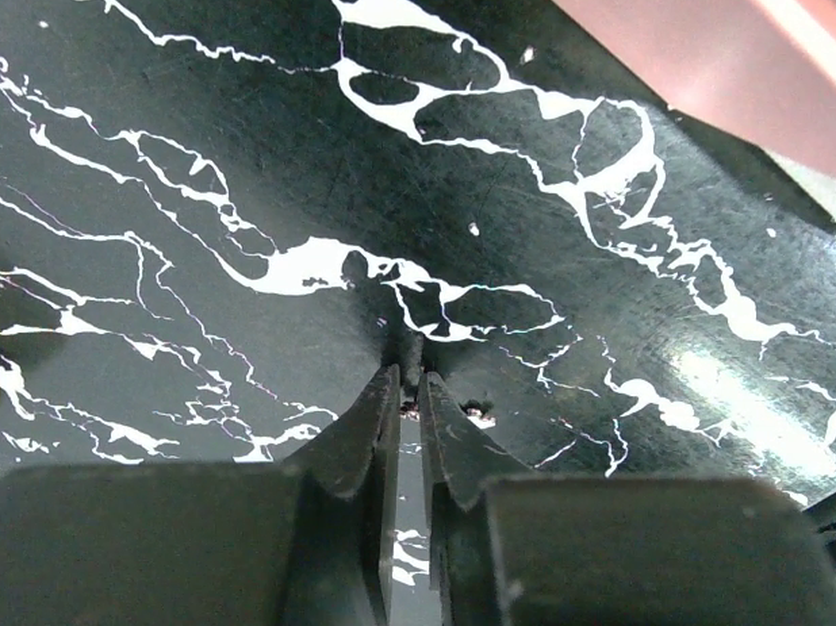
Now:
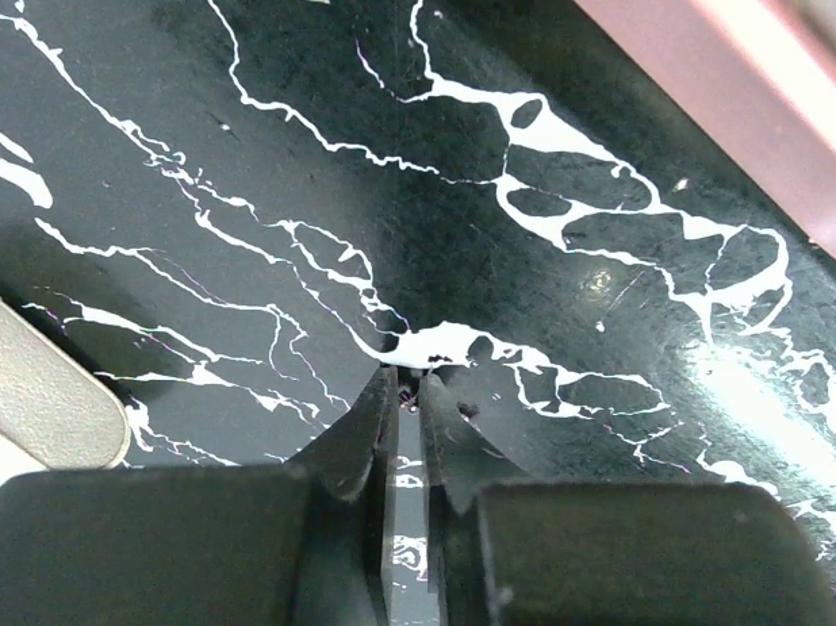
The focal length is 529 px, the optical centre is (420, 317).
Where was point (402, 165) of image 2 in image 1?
[236, 56]
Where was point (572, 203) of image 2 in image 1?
[419, 86]
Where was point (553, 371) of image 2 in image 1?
[435, 286]
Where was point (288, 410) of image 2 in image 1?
[169, 357]
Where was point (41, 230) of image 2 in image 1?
out of view
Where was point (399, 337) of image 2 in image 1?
[268, 259]
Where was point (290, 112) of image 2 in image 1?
[108, 2]
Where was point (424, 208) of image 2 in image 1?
[267, 105]
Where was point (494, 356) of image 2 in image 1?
[370, 273]
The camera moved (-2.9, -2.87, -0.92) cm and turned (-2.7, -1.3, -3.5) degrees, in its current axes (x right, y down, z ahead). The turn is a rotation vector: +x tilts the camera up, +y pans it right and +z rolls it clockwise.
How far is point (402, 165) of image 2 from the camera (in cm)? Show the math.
In image 1: (236, 56)
Lens distortion: small
Without the rotation = (236, 56) rotated by (2.7, 1.3, 3.5) degrees = (262, 16)
Disparity in y = 16 - 165 = -149 px
Pixels from centre = 16 - 317 = -301 px
Depth = (focal length * move down - pixels from centre * move ahead) / disparity = (529 * (-2.87) - (-301) * (-0.92)) / (-149) = (-1518.23 - 276.92) / (-149) = -1795.15 / (-149) = 12.0 cm
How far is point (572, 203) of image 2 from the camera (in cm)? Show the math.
In image 1: (419, 86)
Lens distortion: small
Without the rotation = (419, 86) rotated by (2.7, 1.3, 3.5) degrees = (446, 56)
Disparity in y = 56 - 203 = -147 px
Pixels from centre = 56 - 317 = -261 px
Depth = (focal length * move down - pixels from centre * move ahead) / disparity = (529 * (-2.87) - (-261) * (-0.92)) / (-147) = (-1518.23 - 240.12) / (-147) = -1758.35 / (-147) = 12.0 cm
